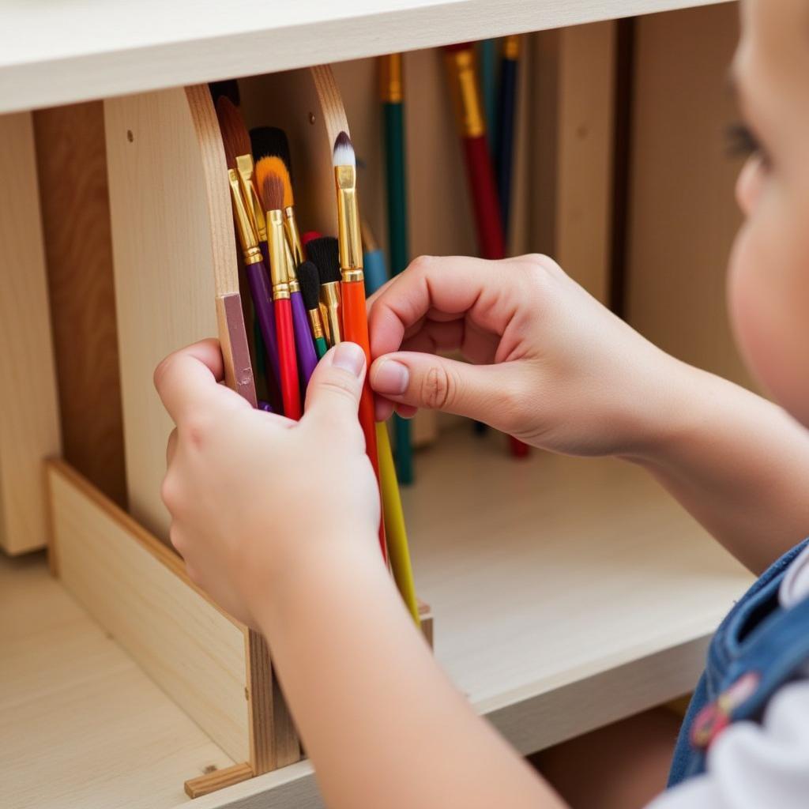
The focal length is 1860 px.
(1) Planning a pinch grasp: is the paintbrush @ (355, 287) narrower than the 2 centimetres finger gap? (yes/no)
Solution: Yes.
(2) Find the real distance, not the image one, between the paintbrush @ (355, 287) and the black bristle brush @ (329, 283). Roughly is fine. Write numbers in words.
Solution: One centimetre.
